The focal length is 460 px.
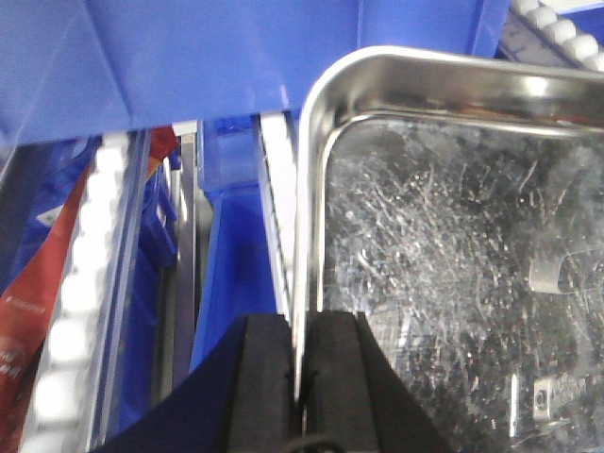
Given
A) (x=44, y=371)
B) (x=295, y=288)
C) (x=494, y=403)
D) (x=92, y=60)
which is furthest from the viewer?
(x=92, y=60)

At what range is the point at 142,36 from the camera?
33.4 cm

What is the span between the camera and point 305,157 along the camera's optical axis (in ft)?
0.594

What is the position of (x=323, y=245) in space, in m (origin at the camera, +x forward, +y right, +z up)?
(0.162, 0.011, -0.014)

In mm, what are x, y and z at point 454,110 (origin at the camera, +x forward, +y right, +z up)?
(188, 66, 38)

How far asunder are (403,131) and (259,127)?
256mm

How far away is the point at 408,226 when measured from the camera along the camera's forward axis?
162 millimetres

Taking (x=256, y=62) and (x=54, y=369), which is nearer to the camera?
(x=54, y=369)

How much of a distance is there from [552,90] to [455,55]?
0.055 m

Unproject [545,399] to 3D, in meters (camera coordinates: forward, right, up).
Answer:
(0.173, 0.094, -0.072)

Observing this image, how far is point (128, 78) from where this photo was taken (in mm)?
356

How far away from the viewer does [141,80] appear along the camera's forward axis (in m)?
0.359

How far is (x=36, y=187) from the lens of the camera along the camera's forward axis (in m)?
0.404

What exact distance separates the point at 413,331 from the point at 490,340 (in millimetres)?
27

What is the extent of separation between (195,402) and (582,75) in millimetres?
194

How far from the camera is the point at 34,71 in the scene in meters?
0.337

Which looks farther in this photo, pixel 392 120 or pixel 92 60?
pixel 92 60

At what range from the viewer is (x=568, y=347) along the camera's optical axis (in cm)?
18.0

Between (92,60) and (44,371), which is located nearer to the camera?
(44,371)

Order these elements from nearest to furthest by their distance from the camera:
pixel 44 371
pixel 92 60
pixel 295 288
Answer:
pixel 295 288
pixel 44 371
pixel 92 60

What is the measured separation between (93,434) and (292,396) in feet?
0.695

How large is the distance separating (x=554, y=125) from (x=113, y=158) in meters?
0.348

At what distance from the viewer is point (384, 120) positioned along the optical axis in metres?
0.177
